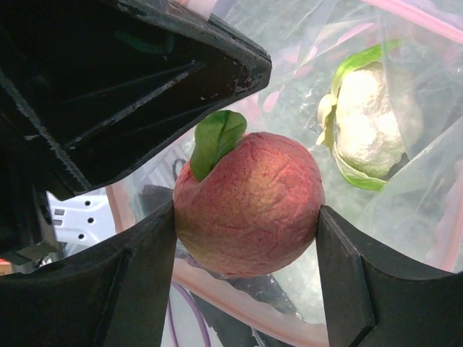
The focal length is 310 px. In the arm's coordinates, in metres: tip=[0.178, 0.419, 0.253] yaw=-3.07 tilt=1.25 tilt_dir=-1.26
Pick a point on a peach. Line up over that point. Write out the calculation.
Peach: pixel (245, 211)
Where the gripper would land: (251, 211)
Gap right in the image ≈ 0.016 m
Gap up in the image ≈ -0.005 m
Image right, in the arm's axes = (cos(yaw), sin(yaw)) = (cos(-3.07), sin(-3.07)) = (-0.997, -0.072)
Image up, in the arm's axes = (-sin(yaw), cos(yaw)) = (0.072, -0.997)
Move = gap right × image right + gap up × image up = 0.016 × (-0.997, -0.072) + (-0.005) × (0.072, -0.997) = (-0.016, 0.004) m
Goal = tip + move = (0.178, 0.419) + (-0.016, 0.004) = (0.162, 0.423) m
Distance to move = √((-0.016)² + 0.004²) = 0.016 m
Lined up before moving (within 0.02 m)? 0.016 < 0.02, so yes
